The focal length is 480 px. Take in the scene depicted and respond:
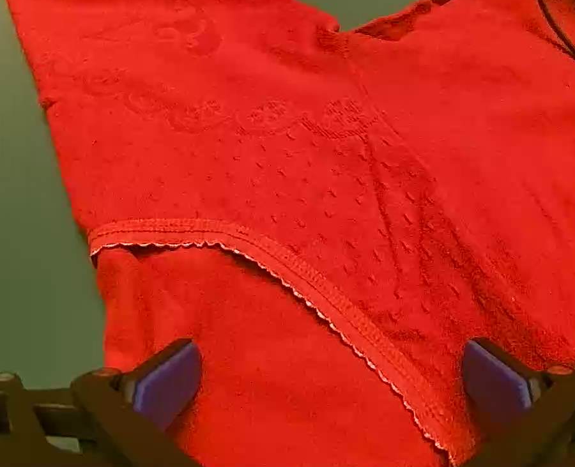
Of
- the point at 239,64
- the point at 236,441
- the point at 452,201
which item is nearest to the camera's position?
the point at 236,441

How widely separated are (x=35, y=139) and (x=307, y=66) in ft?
0.509

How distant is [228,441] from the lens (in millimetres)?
141

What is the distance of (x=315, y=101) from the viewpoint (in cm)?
22.4

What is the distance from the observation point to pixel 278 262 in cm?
17.4

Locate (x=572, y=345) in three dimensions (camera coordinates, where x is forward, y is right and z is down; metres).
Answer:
(0.144, 0.101, 0.041)

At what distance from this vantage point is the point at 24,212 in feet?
0.676

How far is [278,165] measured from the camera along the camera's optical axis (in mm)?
203

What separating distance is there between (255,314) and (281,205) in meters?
0.048

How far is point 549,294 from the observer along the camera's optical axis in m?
0.157

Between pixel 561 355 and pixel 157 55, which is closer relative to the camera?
pixel 561 355

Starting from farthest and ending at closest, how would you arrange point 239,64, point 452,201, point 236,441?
point 239,64, point 452,201, point 236,441

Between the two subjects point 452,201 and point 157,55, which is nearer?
point 452,201

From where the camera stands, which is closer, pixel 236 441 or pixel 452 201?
pixel 236 441

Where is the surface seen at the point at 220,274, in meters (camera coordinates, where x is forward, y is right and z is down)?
(0.174, -0.025, 0.015)

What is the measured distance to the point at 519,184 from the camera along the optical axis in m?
0.189

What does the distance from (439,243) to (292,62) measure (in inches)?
5.15

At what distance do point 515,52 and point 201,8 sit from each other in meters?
0.201

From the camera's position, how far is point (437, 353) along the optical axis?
0.502 feet

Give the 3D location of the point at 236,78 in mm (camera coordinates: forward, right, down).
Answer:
(239, -28, -81)

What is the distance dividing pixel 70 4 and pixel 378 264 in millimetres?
306

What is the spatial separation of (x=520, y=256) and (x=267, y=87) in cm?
14.6

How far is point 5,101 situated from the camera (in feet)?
0.841
